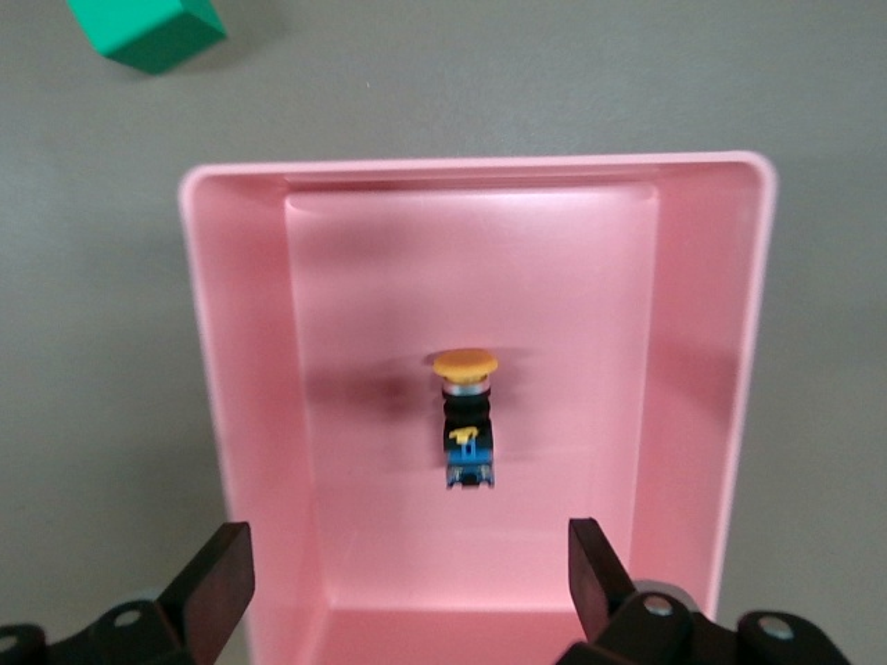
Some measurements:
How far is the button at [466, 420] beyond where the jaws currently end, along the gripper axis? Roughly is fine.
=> Around 15 cm
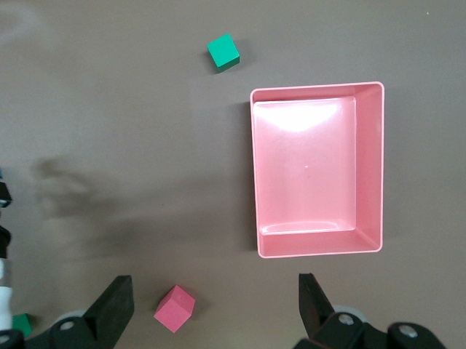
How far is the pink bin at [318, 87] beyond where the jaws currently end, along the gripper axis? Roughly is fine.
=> Around 37 cm
